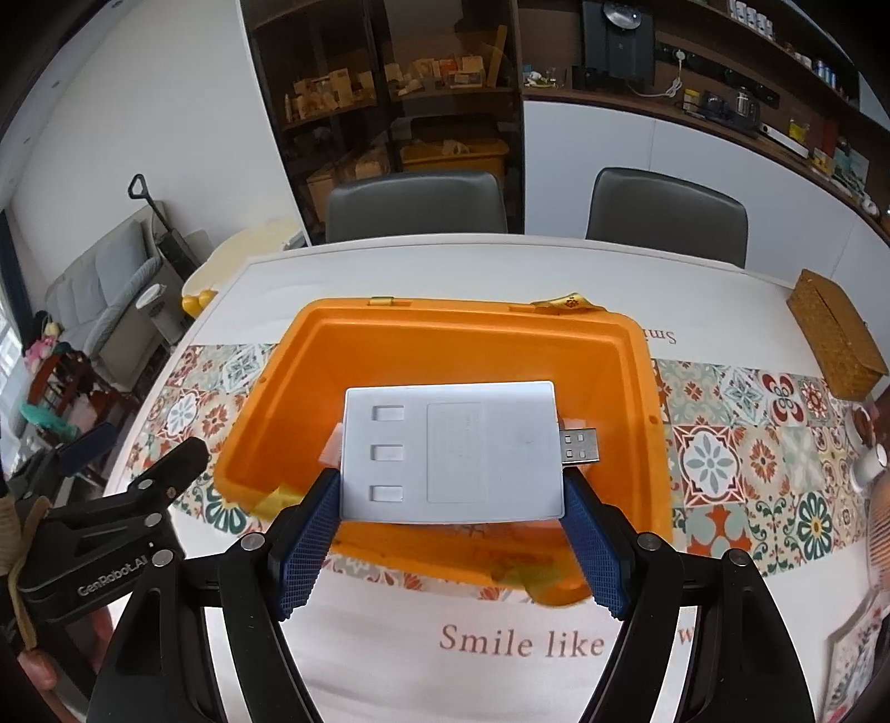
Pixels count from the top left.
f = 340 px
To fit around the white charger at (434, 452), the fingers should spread 4.7 centimetres.
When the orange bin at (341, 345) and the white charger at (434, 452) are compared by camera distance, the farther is the orange bin.
